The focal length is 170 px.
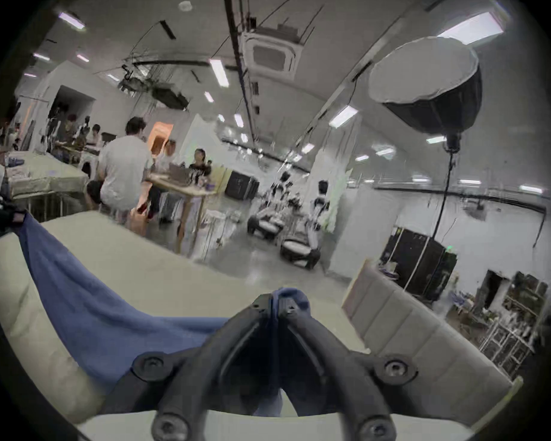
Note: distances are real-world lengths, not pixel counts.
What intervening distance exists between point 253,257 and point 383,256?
11.125 feet

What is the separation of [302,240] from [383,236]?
5.337ft

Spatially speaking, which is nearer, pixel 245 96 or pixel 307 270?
pixel 307 270

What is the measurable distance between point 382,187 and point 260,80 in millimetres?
6930

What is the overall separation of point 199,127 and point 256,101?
2.712 meters

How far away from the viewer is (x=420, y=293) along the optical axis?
2.700 meters

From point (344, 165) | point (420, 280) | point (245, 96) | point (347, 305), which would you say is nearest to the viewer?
point (347, 305)

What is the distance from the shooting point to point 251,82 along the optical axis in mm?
5260

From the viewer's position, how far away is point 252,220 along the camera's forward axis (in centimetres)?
366.3

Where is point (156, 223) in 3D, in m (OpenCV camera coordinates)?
(-1.873, 0.048, 2.280)

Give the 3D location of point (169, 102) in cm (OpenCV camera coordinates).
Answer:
(-416.5, -461.3, 479.5)

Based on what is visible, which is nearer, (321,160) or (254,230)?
(254,230)

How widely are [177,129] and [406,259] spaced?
857.6 centimetres

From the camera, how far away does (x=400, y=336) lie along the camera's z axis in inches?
19.44

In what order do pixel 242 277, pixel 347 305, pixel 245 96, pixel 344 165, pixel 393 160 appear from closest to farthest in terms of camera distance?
pixel 347 305 → pixel 242 277 → pixel 245 96 → pixel 344 165 → pixel 393 160

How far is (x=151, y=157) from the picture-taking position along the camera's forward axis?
140.4cm

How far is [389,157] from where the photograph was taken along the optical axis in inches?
246.25

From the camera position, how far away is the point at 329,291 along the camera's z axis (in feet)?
7.624

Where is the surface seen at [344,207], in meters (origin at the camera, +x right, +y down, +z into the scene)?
(1.390, -0.267, 3.276)

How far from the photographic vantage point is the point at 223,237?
294.1cm

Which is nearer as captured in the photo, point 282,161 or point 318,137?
point 318,137

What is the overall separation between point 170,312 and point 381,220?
329.3cm

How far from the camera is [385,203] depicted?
271.8 centimetres
